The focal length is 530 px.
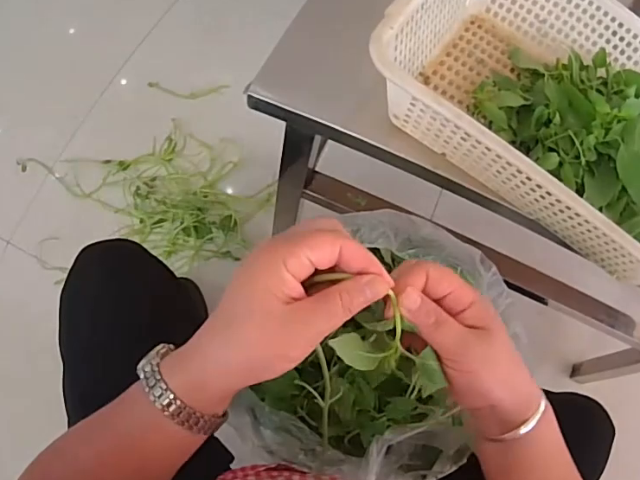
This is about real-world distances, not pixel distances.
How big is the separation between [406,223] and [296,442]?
26.2 centimetres

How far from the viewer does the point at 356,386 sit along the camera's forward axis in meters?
0.57

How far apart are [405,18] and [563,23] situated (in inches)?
9.61

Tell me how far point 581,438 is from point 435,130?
0.38 m

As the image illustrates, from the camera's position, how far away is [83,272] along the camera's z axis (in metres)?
0.50

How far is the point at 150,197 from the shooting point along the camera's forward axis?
3.364 ft

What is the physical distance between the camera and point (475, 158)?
472mm

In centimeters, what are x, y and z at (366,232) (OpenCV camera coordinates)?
(4.4, -0.7, 49.9)

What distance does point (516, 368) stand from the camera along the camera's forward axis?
1.071ft

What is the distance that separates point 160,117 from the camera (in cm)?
109.0

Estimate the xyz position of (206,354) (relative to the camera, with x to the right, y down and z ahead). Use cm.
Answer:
(-6.6, 6.6, 29.9)

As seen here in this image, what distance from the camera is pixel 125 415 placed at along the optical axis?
0.32 metres

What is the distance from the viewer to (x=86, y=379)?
489 millimetres

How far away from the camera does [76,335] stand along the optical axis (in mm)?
486

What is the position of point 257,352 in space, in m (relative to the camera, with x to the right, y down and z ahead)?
(-0.036, 0.064, 0.297)
